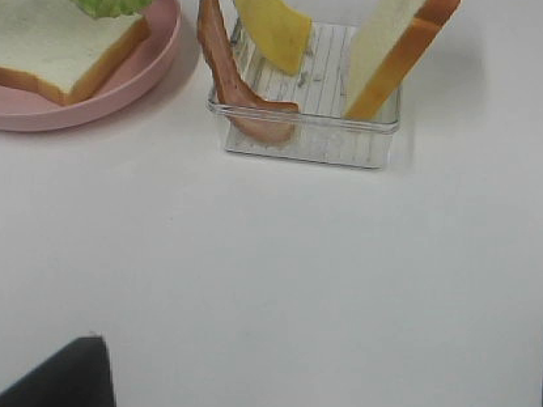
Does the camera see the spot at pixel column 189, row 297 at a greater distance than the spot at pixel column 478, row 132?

no

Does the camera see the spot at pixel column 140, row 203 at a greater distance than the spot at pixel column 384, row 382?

yes

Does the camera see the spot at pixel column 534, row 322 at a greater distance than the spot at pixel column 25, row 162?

no

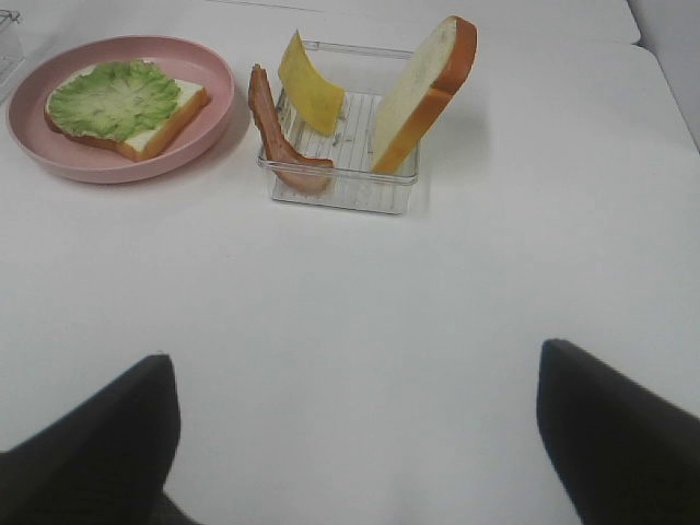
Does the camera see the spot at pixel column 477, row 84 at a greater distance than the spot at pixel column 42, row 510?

yes

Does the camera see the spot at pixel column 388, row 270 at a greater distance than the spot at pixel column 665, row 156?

no

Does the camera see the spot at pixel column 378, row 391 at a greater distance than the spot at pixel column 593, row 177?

no

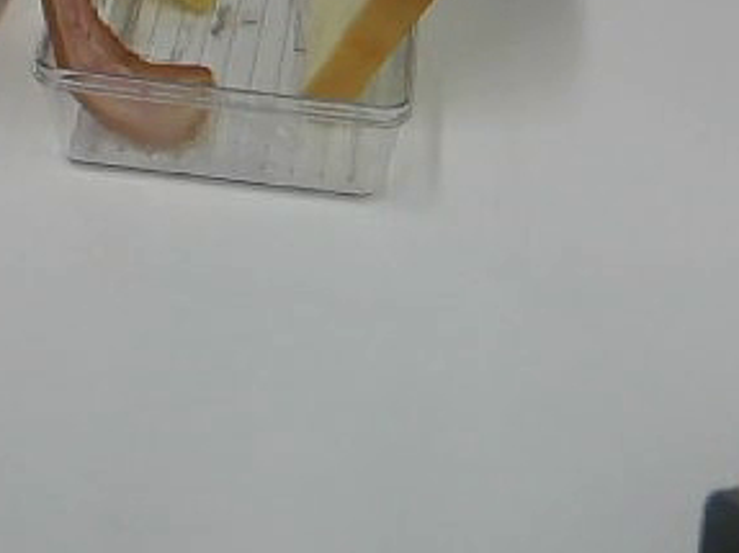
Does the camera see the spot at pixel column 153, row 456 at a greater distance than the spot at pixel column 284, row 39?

no

